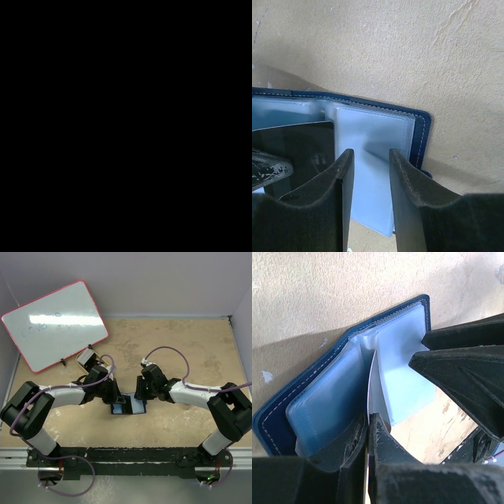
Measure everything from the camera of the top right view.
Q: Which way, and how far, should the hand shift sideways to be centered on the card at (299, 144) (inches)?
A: 2.0in to the left
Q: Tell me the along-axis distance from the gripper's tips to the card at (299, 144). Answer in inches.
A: 0.4in
